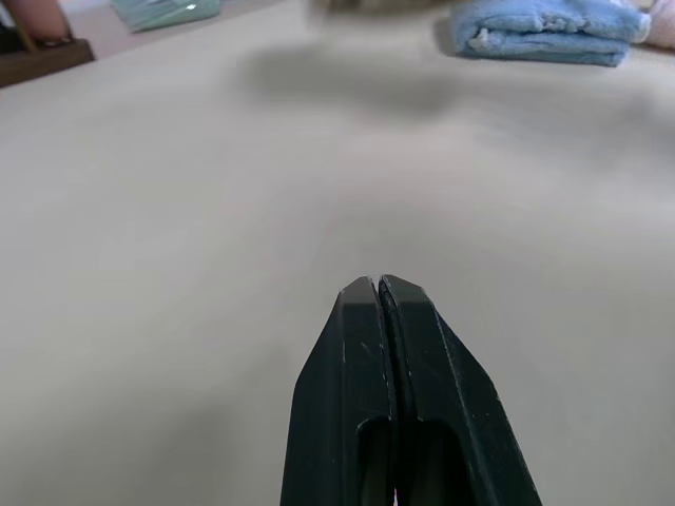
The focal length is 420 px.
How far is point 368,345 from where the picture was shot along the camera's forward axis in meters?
0.07

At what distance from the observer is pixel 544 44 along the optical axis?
0.37 metres

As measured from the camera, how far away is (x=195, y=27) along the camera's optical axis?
1.593 feet

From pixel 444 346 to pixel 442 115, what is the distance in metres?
0.27

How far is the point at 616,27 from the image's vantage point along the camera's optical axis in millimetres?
356

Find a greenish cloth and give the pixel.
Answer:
(164, 12)

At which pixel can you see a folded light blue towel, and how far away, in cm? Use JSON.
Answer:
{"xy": [543, 27], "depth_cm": 37.1}

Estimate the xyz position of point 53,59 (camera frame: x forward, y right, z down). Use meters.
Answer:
(0.392, -0.270, -0.186)

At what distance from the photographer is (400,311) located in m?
0.07

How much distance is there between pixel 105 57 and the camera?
428 millimetres

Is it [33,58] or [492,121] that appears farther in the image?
[33,58]

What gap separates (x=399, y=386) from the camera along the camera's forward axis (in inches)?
2.54

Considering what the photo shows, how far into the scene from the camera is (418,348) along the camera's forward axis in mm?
68

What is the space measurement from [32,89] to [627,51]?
0.54m

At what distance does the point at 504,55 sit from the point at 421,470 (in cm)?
41.8

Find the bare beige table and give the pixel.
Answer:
[212,265]

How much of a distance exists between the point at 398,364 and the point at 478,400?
1.3cm

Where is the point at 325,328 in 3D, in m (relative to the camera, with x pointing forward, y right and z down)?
(0.075, -0.002, 0.013)

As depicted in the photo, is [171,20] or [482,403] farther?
[171,20]

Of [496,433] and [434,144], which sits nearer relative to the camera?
[496,433]
